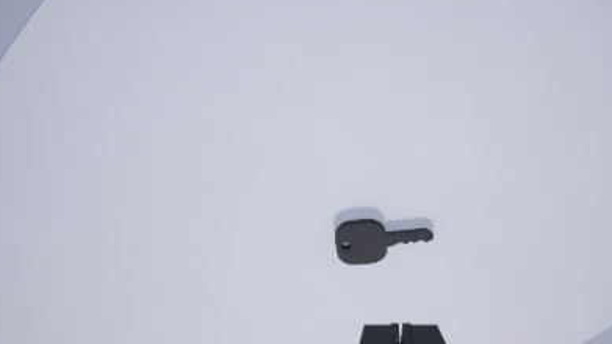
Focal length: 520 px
[INFO] range delta the key at 371,240 minus the spot at pixel 478,93: 1 in
[INFO] the spot at pixel 14,135 depth estimate: 8 in
[INFO] camera-to-spot at pixel 603,341 distance: 9 in
[INFO] the spot at pixel 603,341 to the spot at pixel 601,150 dist: 5 in
[INFO] the spot at pixel 601,150 depth: 7 in
[INFO] the spot at pixel 315,290 distance to camera: 9 in
[INFO] the spot at pixel 46,272 camera range: 9 in
